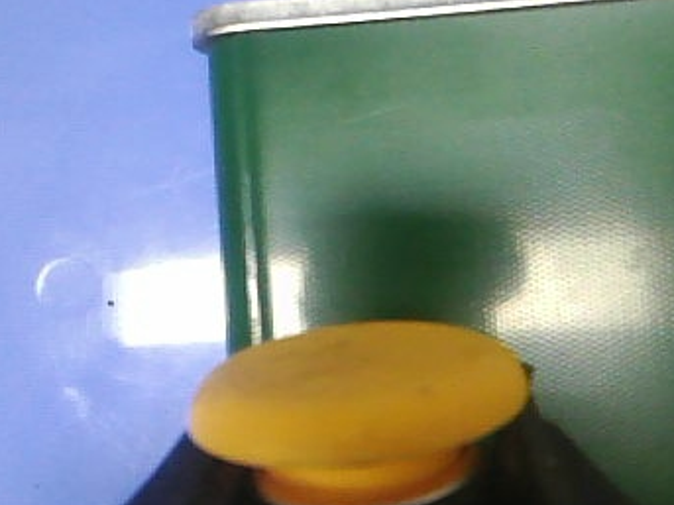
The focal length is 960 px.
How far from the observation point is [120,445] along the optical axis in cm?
24.1

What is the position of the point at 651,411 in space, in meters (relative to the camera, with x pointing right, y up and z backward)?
(0.055, -0.028, -0.168)

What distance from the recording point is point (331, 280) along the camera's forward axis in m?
0.173

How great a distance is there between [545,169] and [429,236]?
0.024m

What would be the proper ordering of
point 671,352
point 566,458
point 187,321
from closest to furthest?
point 566,458, point 671,352, point 187,321

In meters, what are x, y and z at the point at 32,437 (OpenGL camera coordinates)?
(-0.076, -0.046, -0.243)

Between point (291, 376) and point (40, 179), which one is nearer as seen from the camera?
point (291, 376)

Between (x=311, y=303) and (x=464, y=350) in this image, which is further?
(x=311, y=303)

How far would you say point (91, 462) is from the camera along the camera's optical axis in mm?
241

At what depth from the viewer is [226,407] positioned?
0.111 meters

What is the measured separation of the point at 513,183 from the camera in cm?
17.0

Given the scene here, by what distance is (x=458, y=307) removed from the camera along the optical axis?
0.171 metres

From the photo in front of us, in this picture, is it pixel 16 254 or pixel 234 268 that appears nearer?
pixel 234 268

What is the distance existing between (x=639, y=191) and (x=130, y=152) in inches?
5.10

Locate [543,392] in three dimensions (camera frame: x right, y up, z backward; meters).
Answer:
(0.037, -0.025, -0.170)

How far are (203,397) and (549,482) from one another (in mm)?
41

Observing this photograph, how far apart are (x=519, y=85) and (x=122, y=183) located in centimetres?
11.3

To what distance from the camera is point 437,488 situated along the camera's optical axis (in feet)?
0.356

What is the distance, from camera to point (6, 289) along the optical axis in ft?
0.804

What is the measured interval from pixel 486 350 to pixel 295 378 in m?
0.026

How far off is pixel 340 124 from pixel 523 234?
3.8cm

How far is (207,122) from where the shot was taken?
0.792ft

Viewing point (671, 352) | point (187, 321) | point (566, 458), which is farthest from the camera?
point (187, 321)
